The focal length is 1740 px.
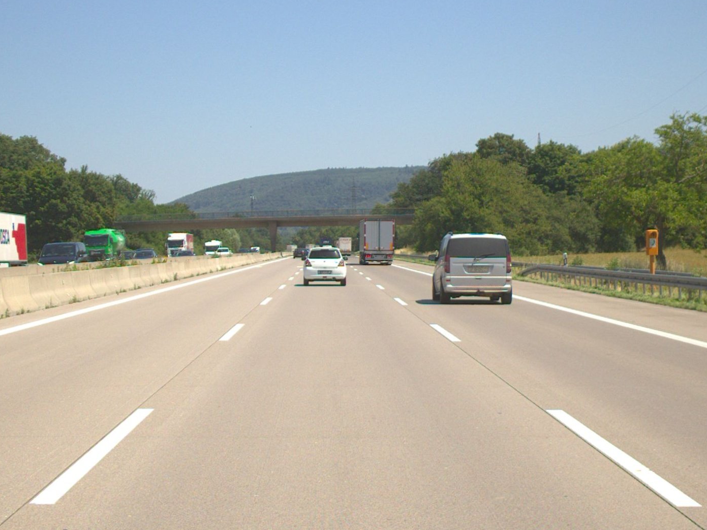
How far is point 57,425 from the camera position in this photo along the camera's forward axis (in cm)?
1453

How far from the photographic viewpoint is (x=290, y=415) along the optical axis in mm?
15448

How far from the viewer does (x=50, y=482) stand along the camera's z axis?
36.3ft

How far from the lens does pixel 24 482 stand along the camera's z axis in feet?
36.7

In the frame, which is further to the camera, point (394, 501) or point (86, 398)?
point (86, 398)

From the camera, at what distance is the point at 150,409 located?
1573 cm

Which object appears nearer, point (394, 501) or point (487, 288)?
point (394, 501)

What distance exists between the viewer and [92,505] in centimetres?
1013

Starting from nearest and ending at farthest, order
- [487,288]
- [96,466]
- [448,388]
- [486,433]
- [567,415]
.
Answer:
[96,466] < [486,433] < [567,415] < [448,388] < [487,288]

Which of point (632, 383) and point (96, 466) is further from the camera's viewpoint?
point (632, 383)

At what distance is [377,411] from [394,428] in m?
1.48

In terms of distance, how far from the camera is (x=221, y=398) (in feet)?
56.6

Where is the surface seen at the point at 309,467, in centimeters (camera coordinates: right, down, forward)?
(-30, 137, 1189)

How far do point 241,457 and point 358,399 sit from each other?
16.2 ft

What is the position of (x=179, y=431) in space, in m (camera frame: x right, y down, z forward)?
(-1.42, 1.35, 14.22)

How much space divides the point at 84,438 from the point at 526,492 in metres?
4.28

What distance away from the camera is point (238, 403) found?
16729 mm

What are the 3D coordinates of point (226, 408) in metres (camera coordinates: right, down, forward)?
(-1.16, 1.32, 16.02)

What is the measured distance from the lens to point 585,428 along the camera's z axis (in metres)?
14.5

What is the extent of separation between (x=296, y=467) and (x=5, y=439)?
112 inches

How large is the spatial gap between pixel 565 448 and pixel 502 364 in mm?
9158

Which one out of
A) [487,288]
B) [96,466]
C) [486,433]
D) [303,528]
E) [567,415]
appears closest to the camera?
[303,528]

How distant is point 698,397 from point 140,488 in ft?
27.2
